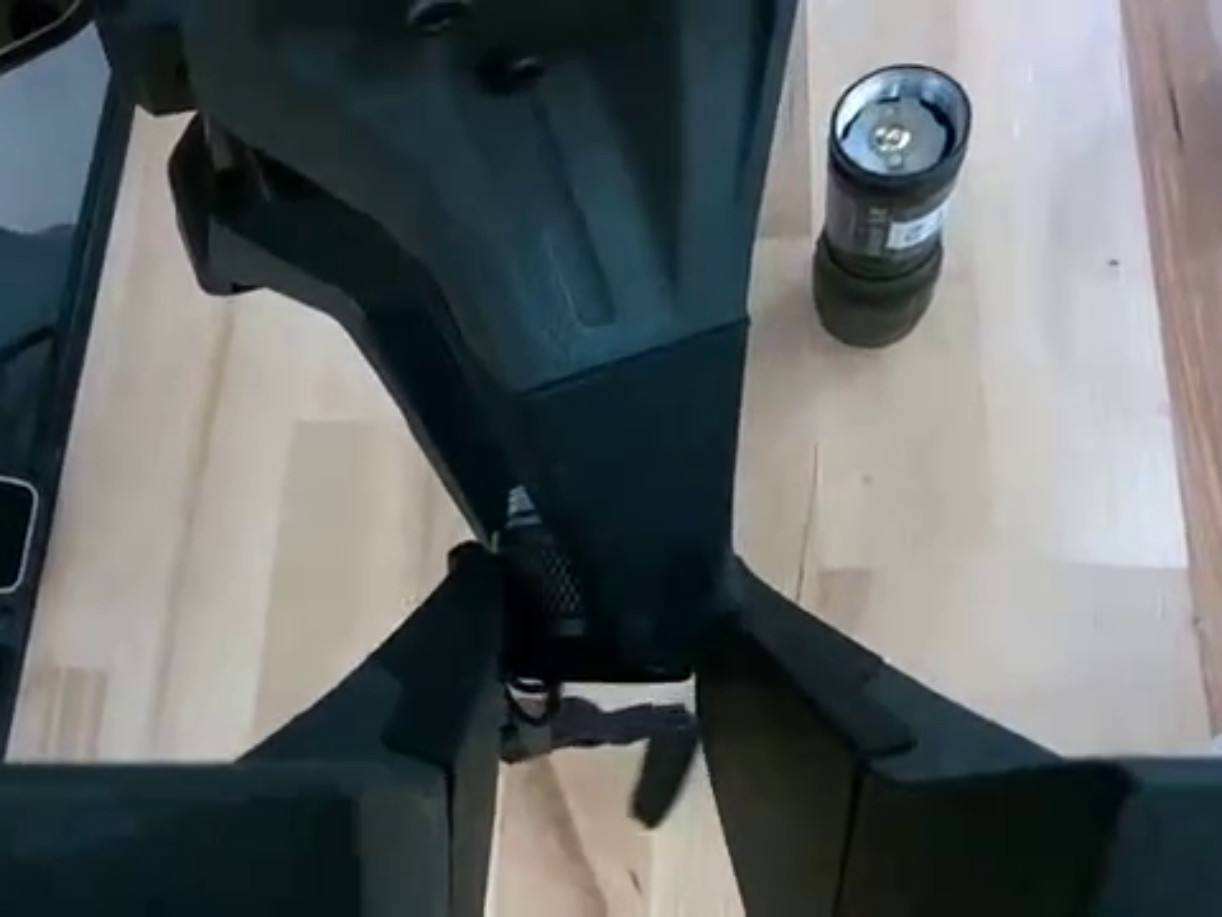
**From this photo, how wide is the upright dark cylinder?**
2.8 centimetres

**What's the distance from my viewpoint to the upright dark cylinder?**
17.9 centimetres

